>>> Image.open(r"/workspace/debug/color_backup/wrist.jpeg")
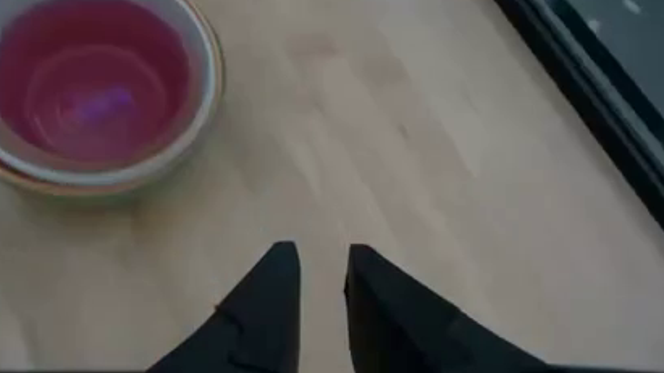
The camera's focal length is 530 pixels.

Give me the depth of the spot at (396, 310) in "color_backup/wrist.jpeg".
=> Roughly 7.5 cm.
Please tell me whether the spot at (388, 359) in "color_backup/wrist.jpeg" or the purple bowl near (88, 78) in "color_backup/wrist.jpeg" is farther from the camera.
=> The purple bowl near (88, 78) in "color_backup/wrist.jpeg" sits farther back.
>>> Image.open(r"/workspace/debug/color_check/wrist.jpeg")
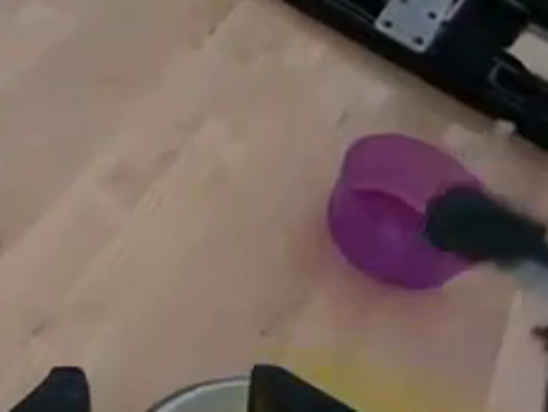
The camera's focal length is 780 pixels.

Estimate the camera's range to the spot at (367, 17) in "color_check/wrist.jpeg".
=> Estimated at 75.3 cm.
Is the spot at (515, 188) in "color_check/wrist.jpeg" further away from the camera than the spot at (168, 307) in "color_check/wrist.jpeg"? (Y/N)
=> Y
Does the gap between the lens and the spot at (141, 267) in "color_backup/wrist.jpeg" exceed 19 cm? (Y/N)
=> Y
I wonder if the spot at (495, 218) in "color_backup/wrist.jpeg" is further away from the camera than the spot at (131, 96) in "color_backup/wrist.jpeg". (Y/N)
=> Y
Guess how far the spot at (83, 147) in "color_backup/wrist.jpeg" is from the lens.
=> It's roughly 33.4 cm from the lens.
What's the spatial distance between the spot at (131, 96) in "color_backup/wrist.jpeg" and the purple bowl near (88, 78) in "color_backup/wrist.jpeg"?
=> Somewhere around 3.3 cm.
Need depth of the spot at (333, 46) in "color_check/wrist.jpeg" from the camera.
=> I'd say 73.1 cm.
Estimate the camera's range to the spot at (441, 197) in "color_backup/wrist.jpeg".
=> About 42.1 cm.
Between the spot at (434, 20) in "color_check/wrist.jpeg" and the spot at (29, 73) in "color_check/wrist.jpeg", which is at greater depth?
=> I think the spot at (434, 20) in "color_check/wrist.jpeg".
